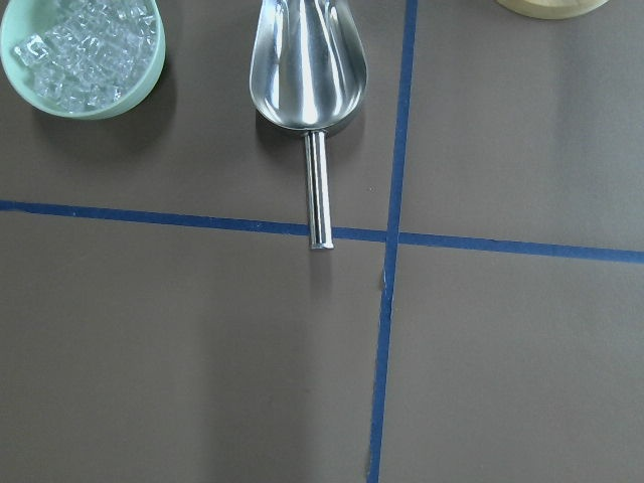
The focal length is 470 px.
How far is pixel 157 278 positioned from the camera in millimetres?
415

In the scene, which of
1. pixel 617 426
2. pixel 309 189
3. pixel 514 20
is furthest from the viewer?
pixel 514 20

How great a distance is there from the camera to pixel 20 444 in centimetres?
41.2

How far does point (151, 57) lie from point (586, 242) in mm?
398

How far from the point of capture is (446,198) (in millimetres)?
406

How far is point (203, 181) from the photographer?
1.371 ft

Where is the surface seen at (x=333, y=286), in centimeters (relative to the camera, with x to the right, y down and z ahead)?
(0.9, 4.0, 40.6)

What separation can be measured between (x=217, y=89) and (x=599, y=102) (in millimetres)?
337

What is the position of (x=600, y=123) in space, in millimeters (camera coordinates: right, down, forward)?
(240, -101, 403)

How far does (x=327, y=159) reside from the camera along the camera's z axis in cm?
41.3

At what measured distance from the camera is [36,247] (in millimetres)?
422

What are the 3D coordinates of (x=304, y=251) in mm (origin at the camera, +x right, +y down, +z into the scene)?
(-17, 10, 409)

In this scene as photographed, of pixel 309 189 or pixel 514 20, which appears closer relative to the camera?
pixel 309 189

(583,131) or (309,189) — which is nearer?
(309,189)

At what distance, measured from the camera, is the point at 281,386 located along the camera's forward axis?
403 millimetres

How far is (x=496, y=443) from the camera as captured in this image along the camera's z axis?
39.1cm

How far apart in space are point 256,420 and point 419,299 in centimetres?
17.5

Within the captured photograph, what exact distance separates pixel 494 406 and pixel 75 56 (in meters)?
0.46

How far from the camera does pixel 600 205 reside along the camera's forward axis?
398mm

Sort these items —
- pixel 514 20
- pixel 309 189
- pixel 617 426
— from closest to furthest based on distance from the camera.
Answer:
pixel 309 189 < pixel 617 426 < pixel 514 20

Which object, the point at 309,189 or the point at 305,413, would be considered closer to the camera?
the point at 309,189

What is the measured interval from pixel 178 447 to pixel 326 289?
18.8cm

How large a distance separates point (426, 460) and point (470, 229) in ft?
0.65
